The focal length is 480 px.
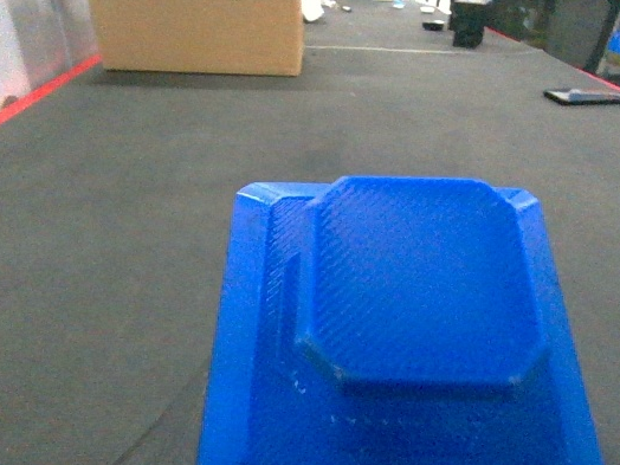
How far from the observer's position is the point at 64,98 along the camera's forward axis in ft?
3.11

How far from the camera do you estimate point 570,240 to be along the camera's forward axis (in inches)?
21.08

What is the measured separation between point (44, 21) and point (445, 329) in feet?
4.07

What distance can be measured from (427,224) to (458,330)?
16 mm

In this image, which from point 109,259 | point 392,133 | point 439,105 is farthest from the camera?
point 439,105

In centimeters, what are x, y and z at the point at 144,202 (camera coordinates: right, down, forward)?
(-20.3, -3.7, 59.8)

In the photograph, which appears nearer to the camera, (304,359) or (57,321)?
(304,359)

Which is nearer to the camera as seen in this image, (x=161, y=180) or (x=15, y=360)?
(x=15, y=360)

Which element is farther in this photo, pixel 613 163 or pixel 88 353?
pixel 613 163

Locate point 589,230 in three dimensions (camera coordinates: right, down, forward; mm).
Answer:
(332, -3, 555)

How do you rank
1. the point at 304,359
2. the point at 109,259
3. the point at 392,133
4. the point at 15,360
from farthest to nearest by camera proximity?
the point at 392,133 > the point at 109,259 > the point at 15,360 > the point at 304,359

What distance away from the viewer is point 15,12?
94.1 cm

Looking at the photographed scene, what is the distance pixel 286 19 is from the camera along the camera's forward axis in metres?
1.05

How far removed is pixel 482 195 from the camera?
0.07 meters

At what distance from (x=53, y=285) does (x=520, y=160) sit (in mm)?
655

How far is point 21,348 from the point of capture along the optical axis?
38.8 cm

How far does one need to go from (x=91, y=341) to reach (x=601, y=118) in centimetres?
97.5

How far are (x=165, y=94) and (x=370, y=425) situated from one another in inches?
39.99

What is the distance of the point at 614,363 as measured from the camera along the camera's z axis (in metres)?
0.38

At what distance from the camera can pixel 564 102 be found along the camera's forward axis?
100.1 cm

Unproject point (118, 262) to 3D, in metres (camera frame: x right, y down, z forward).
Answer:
(-0.192, 0.030, 0.489)

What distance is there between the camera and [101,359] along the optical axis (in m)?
0.38

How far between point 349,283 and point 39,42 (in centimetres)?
119.1
